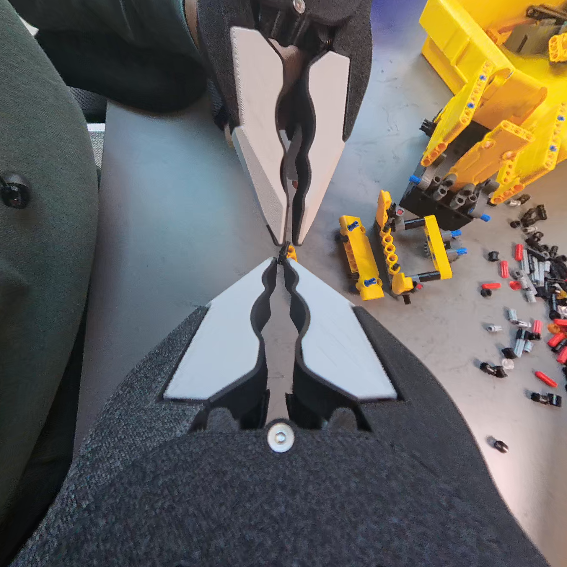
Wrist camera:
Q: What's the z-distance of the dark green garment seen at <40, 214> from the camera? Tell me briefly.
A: Close to 5.7 inches.
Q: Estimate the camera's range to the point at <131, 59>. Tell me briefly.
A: That's 8.3 inches.
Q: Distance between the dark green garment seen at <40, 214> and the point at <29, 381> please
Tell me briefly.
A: Estimated: 3.8 inches.
